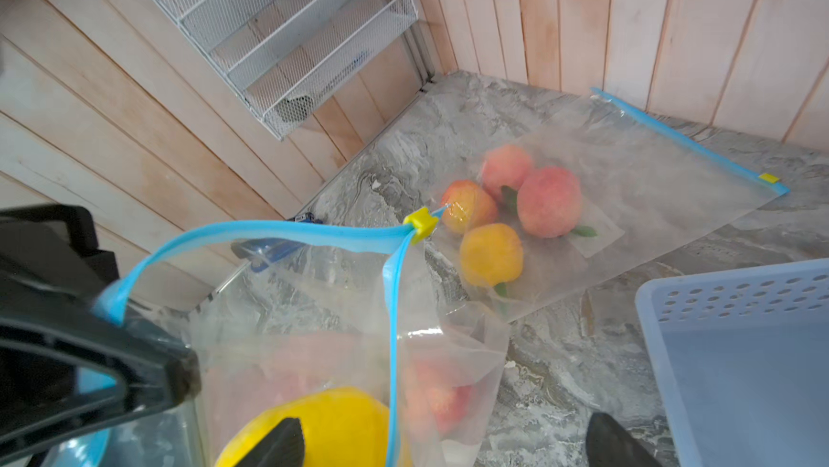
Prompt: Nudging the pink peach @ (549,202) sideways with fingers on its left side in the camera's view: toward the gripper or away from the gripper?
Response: away from the gripper

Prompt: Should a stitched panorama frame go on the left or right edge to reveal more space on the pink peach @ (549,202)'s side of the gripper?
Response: right

